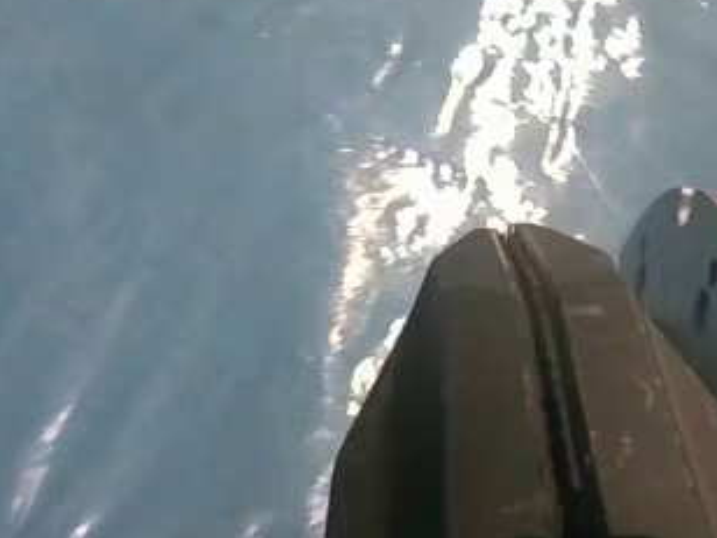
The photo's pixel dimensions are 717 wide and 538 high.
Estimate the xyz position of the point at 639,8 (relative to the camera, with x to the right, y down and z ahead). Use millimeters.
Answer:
(121, -112, 379)

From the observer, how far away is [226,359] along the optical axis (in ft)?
0.690

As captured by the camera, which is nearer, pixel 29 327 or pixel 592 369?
pixel 592 369

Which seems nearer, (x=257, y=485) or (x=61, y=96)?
(x=257, y=485)

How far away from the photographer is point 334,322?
0.740ft

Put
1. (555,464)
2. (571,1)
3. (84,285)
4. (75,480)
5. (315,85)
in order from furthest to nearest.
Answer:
(571,1)
(315,85)
(84,285)
(75,480)
(555,464)

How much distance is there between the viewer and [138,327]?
21.0 centimetres

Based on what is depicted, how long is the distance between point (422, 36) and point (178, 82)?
0.320ft

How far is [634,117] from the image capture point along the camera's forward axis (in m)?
0.321

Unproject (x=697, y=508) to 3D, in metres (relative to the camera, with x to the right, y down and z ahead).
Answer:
(0.023, 0.016, 0.062)

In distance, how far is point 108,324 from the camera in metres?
0.208

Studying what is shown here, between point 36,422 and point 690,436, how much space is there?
151mm

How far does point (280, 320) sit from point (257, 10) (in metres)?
0.130

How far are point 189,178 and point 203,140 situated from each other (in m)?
0.016

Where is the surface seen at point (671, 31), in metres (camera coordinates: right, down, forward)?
(0.133, -0.100, 0.373)

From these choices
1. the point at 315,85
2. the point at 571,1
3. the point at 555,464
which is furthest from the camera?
the point at 571,1

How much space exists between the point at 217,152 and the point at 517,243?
0.577 feet

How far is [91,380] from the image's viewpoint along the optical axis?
0.649 ft

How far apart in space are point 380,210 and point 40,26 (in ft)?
0.377

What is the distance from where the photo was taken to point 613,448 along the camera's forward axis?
0.065 metres

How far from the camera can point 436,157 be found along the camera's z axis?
0.914 ft

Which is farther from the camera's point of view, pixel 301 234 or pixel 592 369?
pixel 301 234

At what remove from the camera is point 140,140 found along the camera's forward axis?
249 mm
